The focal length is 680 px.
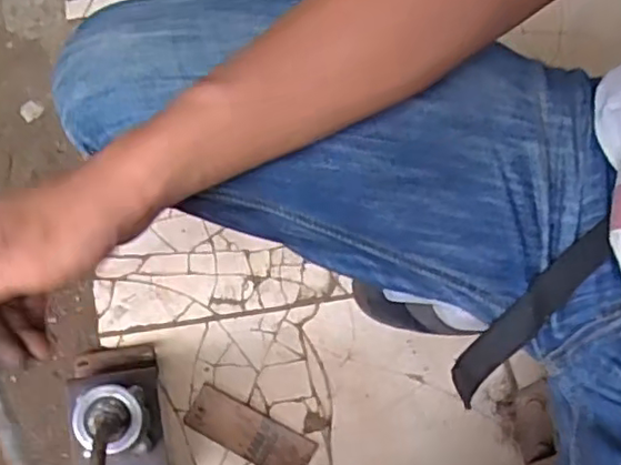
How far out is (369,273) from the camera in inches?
21.05

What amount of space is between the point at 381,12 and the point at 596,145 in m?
0.167

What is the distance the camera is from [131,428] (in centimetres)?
52.5

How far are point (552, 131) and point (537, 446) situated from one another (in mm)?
270

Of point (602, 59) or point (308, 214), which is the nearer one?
point (308, 214)

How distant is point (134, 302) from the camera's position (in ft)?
2.263

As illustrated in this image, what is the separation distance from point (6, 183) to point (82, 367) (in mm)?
227

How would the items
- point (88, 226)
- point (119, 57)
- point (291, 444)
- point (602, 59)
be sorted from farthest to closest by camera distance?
point (602, 59) > point (291, 444) > point (119, 57) > point (88, 226)

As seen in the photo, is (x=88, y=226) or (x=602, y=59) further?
(x=602, y=59)

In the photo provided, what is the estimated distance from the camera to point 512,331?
17.90 inches

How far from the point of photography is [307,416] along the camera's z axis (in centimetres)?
66.4

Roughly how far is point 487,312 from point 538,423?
164 mm

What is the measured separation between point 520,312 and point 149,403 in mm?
320

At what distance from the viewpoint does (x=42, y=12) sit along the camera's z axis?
32.01 inches

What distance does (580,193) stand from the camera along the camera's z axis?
1.406 ft

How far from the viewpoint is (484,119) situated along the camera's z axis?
1.410ft

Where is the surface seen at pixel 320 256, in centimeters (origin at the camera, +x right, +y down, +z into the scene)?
(0.6, 2.1, 53.5)

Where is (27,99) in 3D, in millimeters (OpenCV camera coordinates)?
(-330, -154, 772)

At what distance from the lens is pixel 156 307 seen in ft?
2.274

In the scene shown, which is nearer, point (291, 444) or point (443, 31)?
point (443, 31)

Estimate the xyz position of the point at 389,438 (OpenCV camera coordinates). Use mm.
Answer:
(76, 206, 667)

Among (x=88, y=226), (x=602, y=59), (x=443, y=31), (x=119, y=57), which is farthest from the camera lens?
(x=602, y=59)

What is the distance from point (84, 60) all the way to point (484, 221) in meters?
0.264
